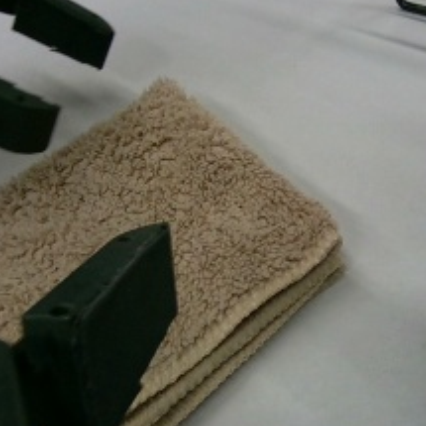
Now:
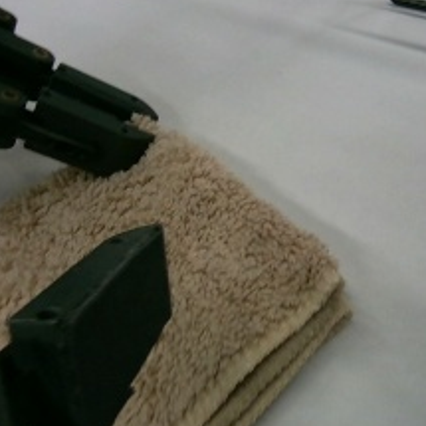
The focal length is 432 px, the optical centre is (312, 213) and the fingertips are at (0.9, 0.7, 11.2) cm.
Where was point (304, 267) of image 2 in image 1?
[309, 228]
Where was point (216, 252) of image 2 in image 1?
[232, 215]
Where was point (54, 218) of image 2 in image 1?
[79, 178]
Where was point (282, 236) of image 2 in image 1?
[292, 203]
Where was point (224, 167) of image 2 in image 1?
[240, 140]
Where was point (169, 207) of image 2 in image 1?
[188, 175]
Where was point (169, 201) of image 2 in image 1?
[187, 169]
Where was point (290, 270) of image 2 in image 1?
[297, 231]
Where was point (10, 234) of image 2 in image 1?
[42, 191]
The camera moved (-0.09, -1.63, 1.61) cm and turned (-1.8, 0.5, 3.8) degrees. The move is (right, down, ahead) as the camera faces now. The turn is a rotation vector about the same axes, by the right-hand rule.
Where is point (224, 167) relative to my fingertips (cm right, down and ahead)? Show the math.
Same point in image 1: (240, 140)
Lens distortion: small
Corrected for the turn = (240, 140) rotated by (1.8, -0.5, -3.8) degrees = (231, 131)
Parallax in y = 131 - 167 = -36 px
Pixels from centre = 131 - 213 = -82 px
Depth = (focal length * move down - pixels from centre * move ahead) / parallax = (432 * (-1.63) - (-82) * 1.61) / (-36) = (-704.16 - (-132.02)) / (-36) = -572.14 / (-36) = 15.9 cm
Right of the camera = (x - centre x) * depth / focal length = (224 - 312) * 15.9 / 432 = -3.2 cm
Down from the camera = (y - centre y) * depth / focal length = (167 - 213) * 15.9 / 432 = -1.7 cm
Offset = (right, down, depth) - fingertips = (-3.2, -1.7, 15.9) - (0.9, 0.7, 11.2) = (-4.1, -2.4, 4.7) cm
Between the fingers? no
